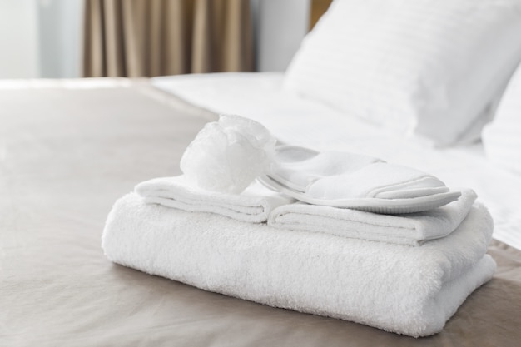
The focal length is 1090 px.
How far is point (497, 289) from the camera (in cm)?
112.4
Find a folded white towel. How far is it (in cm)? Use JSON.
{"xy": [305, 266], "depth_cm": 104.0}
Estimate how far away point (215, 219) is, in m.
1.111
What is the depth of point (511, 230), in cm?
132.2
